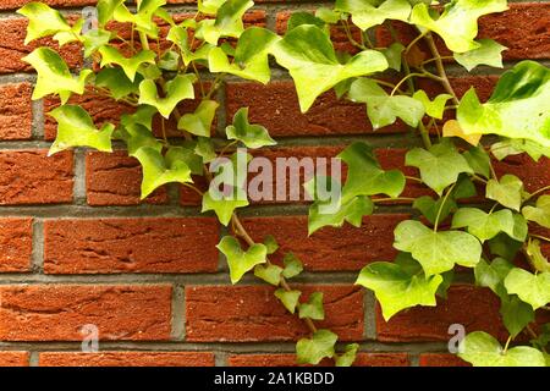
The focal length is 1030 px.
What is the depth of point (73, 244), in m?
1.26
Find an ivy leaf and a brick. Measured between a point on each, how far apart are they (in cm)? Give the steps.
Ivy leaf: pixel (320, 62), depth ≈ 105.9 cm
Brick: pixel (292, 359), depth ≈ 124.7 cm
Offset across the image ≈ 33.6 cm
Depth offset = 124.7 - 105.9 = 18.8 cm
Distance = √(offset across the image² + depth offset²) = √(33.6² + 18.8²) = 38.5 cm
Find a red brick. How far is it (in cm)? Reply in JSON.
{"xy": [265, 314], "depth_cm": 124.8}
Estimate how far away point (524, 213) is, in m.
1.17
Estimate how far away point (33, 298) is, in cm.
126.9
